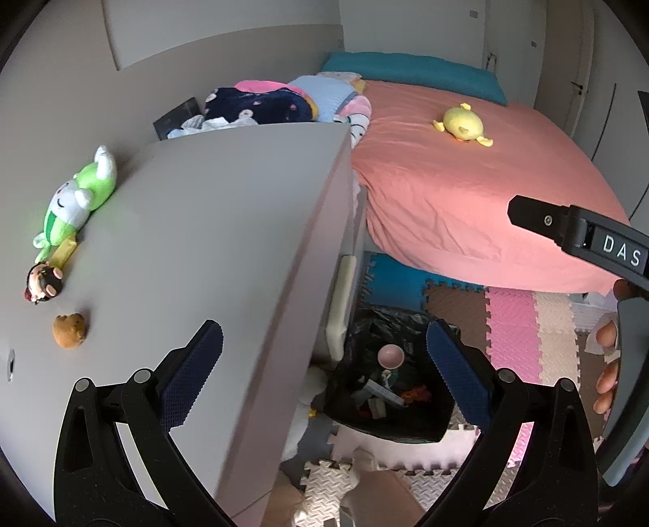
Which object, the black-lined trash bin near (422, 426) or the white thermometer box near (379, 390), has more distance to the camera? The white thermometer box sits farther back.
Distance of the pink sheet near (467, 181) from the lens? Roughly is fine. Somewhere near 26 inches.
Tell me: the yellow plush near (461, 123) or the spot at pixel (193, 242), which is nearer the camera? The spot at pixel (193, 242) is closest.
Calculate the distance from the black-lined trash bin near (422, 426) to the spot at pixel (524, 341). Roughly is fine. My estimate is 24 inches.
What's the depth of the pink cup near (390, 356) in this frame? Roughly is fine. I'd say 30 inches.
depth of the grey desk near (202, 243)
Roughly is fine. 8 inches or so.
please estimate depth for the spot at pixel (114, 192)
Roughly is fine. It's roughly 12 inches from the lens.
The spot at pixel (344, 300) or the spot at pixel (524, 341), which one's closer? Closer: the spot at pixel (344, 300)
